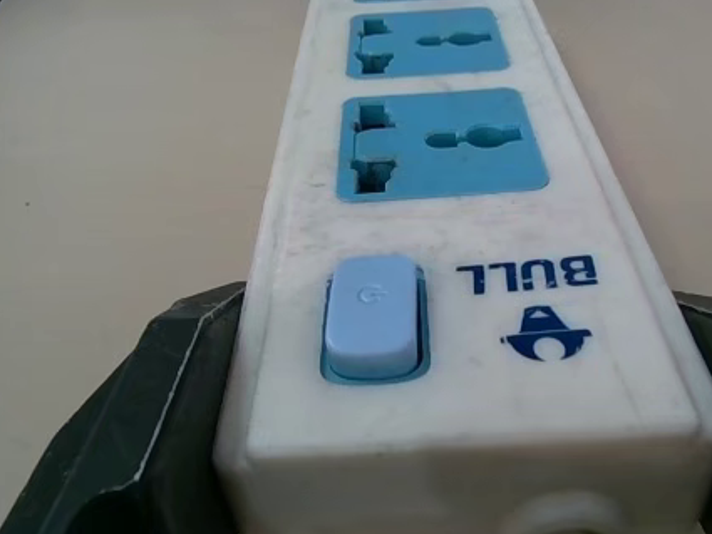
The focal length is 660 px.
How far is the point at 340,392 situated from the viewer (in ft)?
0.241

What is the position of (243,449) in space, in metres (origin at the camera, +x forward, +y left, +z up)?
(0.069, 0.011, -0.019)

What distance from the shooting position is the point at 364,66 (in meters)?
0.139

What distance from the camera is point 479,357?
75 mm

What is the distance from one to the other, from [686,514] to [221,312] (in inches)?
2.34

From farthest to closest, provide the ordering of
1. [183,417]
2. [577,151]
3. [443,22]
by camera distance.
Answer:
[443,22] → [577,151] → [183,417]

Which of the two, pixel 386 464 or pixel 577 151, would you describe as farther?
pixel 577 151

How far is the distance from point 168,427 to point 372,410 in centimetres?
2.1

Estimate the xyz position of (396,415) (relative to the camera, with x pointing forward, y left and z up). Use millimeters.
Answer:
(71, -4, -16)

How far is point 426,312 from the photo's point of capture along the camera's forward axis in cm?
8.0

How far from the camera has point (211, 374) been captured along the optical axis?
76 millimetres

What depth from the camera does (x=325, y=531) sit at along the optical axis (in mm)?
75

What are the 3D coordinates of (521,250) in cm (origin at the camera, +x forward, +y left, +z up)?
(8.7, -2.2, 0.2)

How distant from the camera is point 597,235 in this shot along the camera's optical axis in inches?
3.47

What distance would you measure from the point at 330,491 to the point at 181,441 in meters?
0.017

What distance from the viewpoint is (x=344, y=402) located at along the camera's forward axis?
7.3 cm

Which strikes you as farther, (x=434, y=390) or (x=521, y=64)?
(x=521, y=64)

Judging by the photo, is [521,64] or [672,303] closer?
[672,303]

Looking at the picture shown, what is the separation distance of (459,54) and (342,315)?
0.081m

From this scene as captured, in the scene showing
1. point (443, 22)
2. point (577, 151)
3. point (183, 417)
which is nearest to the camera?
point (183, 417)

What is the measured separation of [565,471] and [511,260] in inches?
1.12

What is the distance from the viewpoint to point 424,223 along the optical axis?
0.094 meters

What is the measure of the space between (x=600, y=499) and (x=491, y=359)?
0.062 feet
